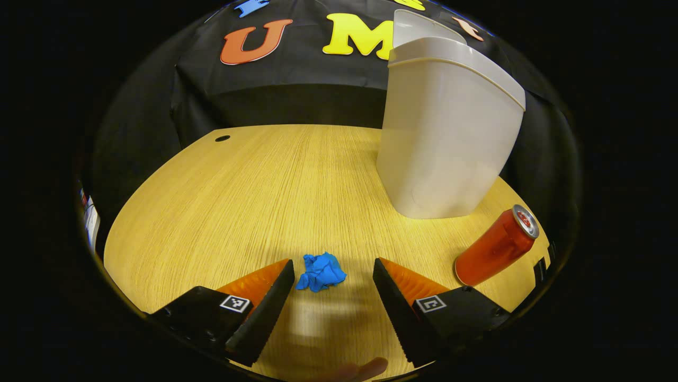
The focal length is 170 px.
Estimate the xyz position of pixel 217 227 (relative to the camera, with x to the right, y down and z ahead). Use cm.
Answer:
(-15.2, 4.6, 17.3)

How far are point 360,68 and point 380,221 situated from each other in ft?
1.930

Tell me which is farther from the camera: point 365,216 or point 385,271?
point 365,216

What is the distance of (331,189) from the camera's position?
0.258 meters

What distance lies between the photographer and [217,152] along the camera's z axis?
13.68 inches

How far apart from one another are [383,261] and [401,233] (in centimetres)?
7.6

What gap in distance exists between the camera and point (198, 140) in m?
0.422

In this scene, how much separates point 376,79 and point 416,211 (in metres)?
0.557

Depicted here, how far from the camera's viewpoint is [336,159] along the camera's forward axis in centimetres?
34.0

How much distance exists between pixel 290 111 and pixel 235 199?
45.8cm

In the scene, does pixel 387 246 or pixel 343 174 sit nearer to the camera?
pixel 387 246

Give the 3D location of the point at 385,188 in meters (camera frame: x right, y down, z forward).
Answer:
(0.078, -0.015, 0.268)

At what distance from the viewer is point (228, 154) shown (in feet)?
1.099

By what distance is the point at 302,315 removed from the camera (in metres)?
0.112

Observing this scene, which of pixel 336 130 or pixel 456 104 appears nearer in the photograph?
pixel 456 104

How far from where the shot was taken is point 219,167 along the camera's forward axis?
11.25 inches

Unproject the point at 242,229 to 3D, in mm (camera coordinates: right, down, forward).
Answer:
(-115, 46, 178)

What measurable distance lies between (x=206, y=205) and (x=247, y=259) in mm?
129

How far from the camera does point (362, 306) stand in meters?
0.124

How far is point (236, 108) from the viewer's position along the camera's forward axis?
46.8 cm

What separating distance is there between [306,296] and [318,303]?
1.3 centimetres

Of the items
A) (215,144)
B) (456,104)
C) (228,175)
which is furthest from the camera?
(215,144)

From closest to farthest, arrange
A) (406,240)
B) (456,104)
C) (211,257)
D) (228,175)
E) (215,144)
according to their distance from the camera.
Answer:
(456,104), (211,257), (406,240), (228,175), (215,144)
